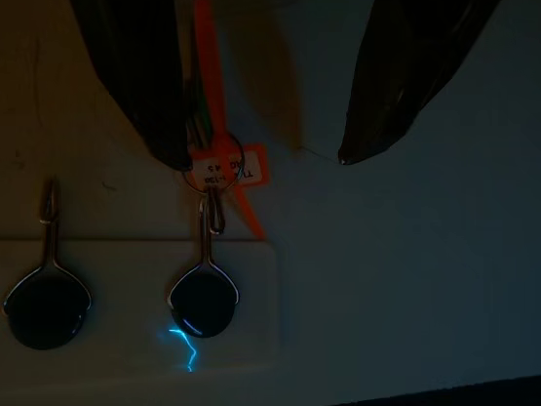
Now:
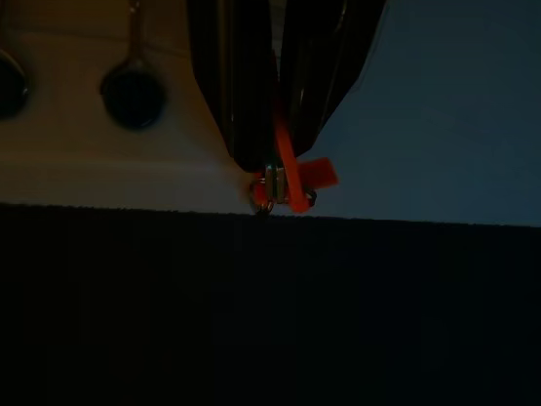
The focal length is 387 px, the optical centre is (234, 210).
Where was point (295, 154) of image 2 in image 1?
on the gripper
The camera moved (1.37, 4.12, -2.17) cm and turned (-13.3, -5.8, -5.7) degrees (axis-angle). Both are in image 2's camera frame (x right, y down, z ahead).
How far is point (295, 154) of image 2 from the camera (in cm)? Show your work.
Match in image 1: it moves with the camera, so can't triangulate
Depth by eye: about 9.1 cm
